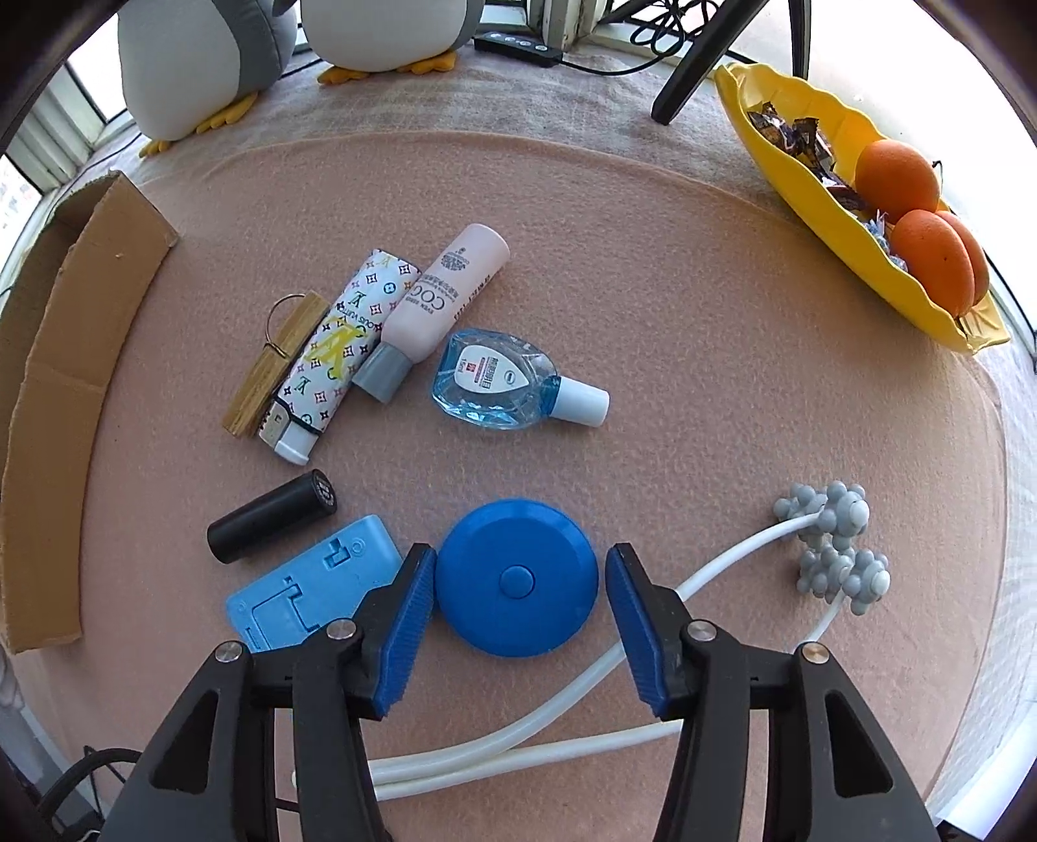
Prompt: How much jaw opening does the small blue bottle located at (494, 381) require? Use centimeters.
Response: 2.7cm or so.

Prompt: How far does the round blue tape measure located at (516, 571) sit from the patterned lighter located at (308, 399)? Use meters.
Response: The distance is about 0.088m.

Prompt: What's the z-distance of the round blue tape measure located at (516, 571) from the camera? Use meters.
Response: I'd estimate 0.108m.

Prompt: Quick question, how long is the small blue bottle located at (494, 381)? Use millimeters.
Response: It's about 55mm long.

